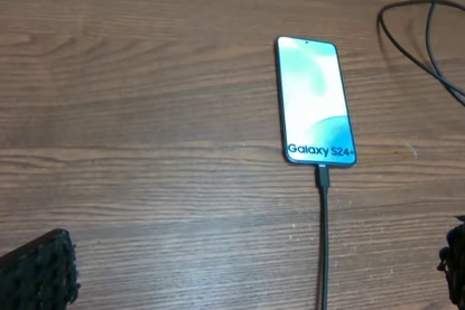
Input: State the lateral offset of the charger at pixel [323, 244] with respect to the gripper tips.
Output: The lateral move that lines the hand up with the charger at pixel [323, 244] is 6.5 centimeters right.
Input: how far away is the charger at pixel [323, 244] from the camera in this shot
Output: From the lens, the charger at pixel [323, 244] is about 32.3 centimeters away.
